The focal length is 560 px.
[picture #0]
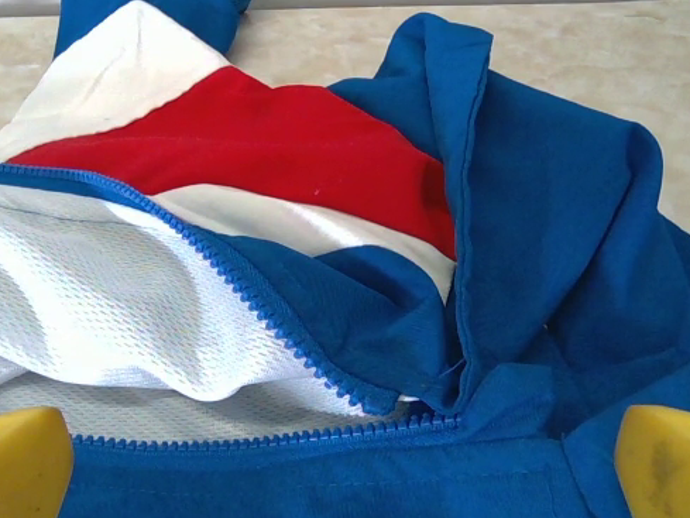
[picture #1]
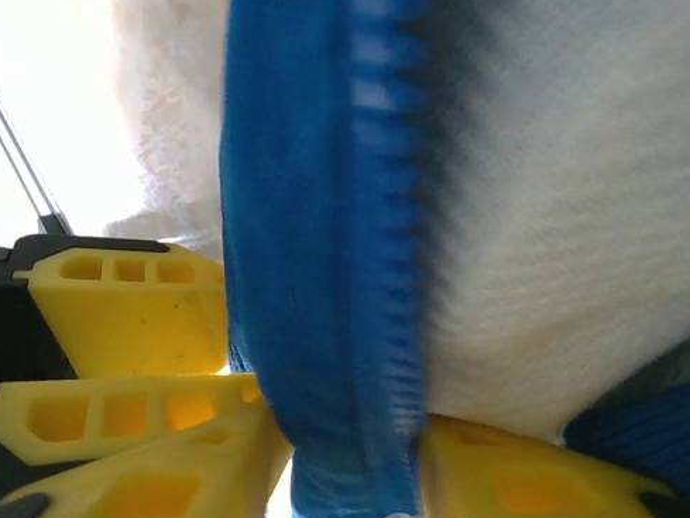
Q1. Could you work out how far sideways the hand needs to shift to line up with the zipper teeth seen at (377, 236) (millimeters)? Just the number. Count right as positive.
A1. 4

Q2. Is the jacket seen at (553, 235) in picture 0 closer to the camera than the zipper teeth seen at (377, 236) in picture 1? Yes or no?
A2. No

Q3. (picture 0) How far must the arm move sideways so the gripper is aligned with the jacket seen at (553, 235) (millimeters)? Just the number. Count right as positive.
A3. 75

